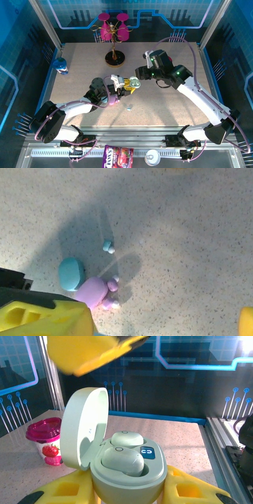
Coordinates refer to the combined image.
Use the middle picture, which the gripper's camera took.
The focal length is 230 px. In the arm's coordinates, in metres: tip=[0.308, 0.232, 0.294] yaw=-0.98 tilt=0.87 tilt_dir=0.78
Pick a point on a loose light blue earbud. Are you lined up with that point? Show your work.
Loose light blue earbud: pixel (108, 246)
Where the gripper would land, going straight down: (204, 326)
Gap right in the image ~ -0.159 m
Gap up in the image ~ 0.134 m
Image right, in the arm's axes = (cos(yaw), sin(yaw)) = (cos(-0.98), sin(-0.98)) = (0.557, -0.830)
Image up, in the arm's axes = (-sin(yaw), cos(yaw)) = (0.830, 0.557)
Move = gap right * image right + gap up * image up = -0.159 * (0.557, -0.830) + 0.134 * (0.830, 0.557) = (0.023, 0.207) m
Goal = tip + move = (0.308, 0.232) + (0.023, 0.207) = (0.331, 0.439) m
Distance to move = sqrt(0.023**2 + 0.207**2) = 0.208 m
Lined up (within 0.02 m)? 0.208 >= 0.02, so no
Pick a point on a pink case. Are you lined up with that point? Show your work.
Pink case: pixel (92, 292)
Where the gripper would land, going straight down: (204, 326)
Gap right in the image ~ -0.175 m
Gap up in the image ~ 0.053 m
Image right, in the arm's axes = (cos(yaw), sin(yaw)) = (cos(-0.98), sin(-0.98)) = (0.557, -0.830)
Image up, in the arm's axes = (-sin(yaw), cos(yaw)) = (0.830, 0.557)
Move = gap right * image right + gap up * image up = -0.175 * (0.557, -0.830) + 0.053 * (0.830, 0.557) = (-0.053, 0.175) m
Goal = tip + move = (0.308, 0.232) + (-0.053, 0.175) = (0.255, 0.407) m
Distance to move = sqrt((-0.053)**2 + 0.175**2) = 0.183 m
Lined up (within 0.02 m)? 0.183 >= 0.02, so no
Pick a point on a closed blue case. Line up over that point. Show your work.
Closed blue case: pixel (71, 272)
Where the gripper would land, going straight down: (204, 326)
Gap right in the image ~ -0.220 m
Gap up in the image ~ 0.087 m
Image right, in the arm's axes = (cos(yaw), sin(yaw)) = (cos(-0.98), sin(-0.98)) = (0.557, -0.830)
Image up, in the arm's axes = (-sin(yaw), cos(yaw)) = (0.830, 0.557)
Move = gap right * image right + gap up * image up = -0.220 * (0.557, -0.830) + 0.087 * (0.830, 0.557) = (-0.050, 0.231) m
Goal = tip + move = (0.308, 0.232) + (-0.050, 0.231) = (0.258, 0.463) m
Distance to move = sqrt((-0.050)**2 + 0.231**2) = 0.236 m
Already lined up (within 0.02 m)? 0.236 >= 0.02, so no
